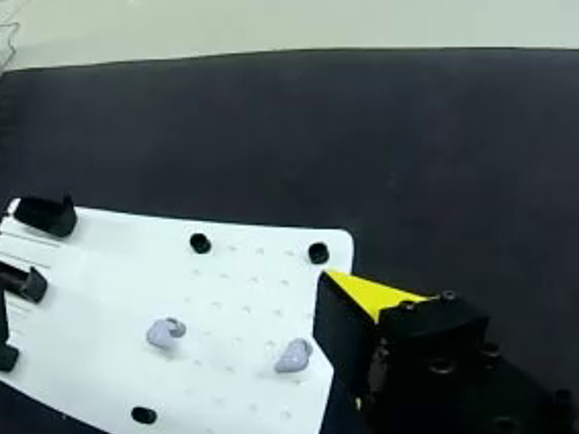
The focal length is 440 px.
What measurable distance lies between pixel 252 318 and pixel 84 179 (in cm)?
20.1

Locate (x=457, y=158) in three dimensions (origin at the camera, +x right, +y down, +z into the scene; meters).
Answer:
(0.122, -0.035, 0.294)

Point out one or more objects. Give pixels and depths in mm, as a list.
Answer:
- earbuds [160,332]: 242 mm

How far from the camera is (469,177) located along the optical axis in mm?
285

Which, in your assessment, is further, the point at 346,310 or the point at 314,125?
the point at 314,125

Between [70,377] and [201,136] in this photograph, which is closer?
[70,377]

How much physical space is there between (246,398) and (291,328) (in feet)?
0.160

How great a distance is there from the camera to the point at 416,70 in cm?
34.1

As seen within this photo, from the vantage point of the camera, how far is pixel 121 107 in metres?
0.389

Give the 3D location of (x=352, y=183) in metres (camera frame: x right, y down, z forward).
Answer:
(0.045, -0.022, 0.302)

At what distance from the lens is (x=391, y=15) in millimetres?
1529

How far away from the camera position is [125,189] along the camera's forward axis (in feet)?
1.100

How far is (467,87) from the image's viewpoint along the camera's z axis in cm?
32.1

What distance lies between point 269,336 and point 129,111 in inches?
10.05

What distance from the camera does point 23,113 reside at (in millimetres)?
416

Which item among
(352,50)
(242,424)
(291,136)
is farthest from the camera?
(352,50)

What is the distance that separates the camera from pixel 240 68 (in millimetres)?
383

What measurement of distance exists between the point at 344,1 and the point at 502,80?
1.529 m
